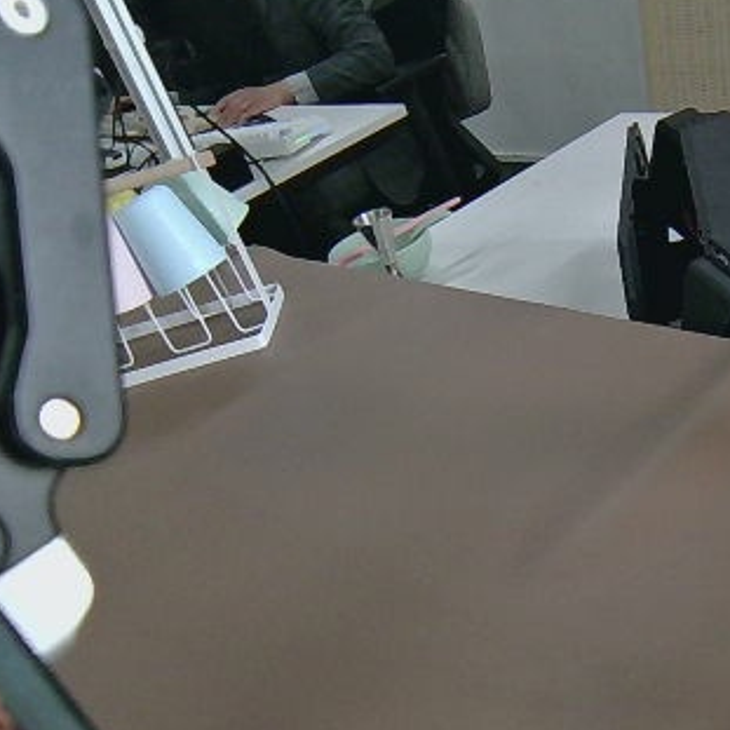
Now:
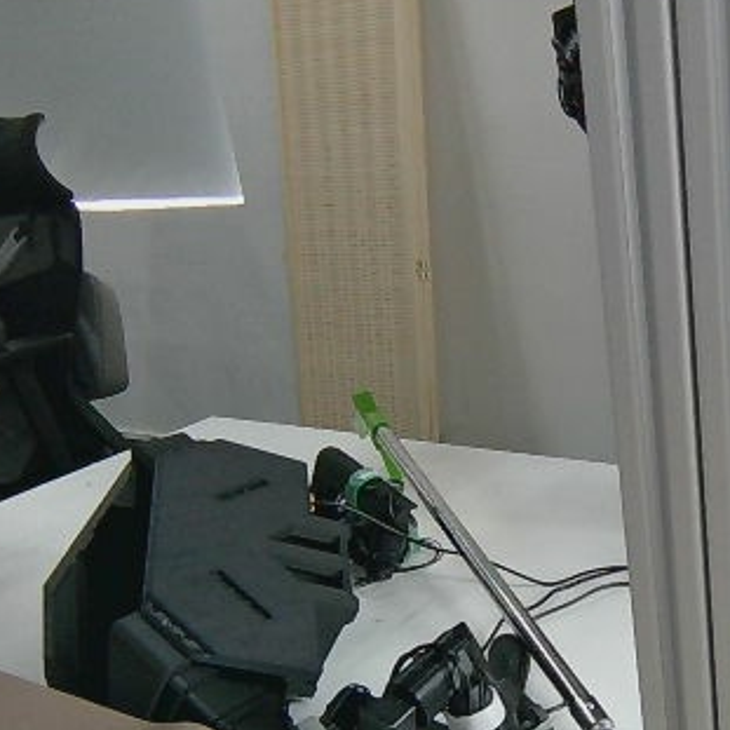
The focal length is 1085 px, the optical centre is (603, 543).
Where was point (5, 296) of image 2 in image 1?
[383, 22]
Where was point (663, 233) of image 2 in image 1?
out of view
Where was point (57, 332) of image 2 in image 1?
[433, 53]
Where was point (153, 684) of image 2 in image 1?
[723, 312]
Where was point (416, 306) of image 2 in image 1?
out of view
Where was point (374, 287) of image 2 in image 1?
out of view
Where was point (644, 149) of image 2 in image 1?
out of view
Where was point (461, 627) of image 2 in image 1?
out of view
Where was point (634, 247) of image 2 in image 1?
out of view
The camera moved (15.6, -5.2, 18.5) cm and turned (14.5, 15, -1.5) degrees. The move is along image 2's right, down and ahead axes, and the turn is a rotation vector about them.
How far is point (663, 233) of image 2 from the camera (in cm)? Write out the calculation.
Same point in image 1: out of view, so can't triangulate
Depth ≈ 32.4 cm
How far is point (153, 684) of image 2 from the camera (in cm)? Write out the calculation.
Same point in image 1: (723, 312)
Lens distortion: small
Corrected for the turn = (723, 312) rotated by (-14.5, -15, 1.5) degrees = (438, 590)
Shift in x = 438 − 153 = 285 px
Pixels from centre = 438 − 603 = -165 px
Depth = (focal length × move right − pixels from centre × move ahead) ÷ shift = (1085 × 15.6 − (-165) × 18.5) ÷ 285 = (16926 − (-3052.5)) ÷ 285 = 19978.5 ÷ 285 = 70.1 cm
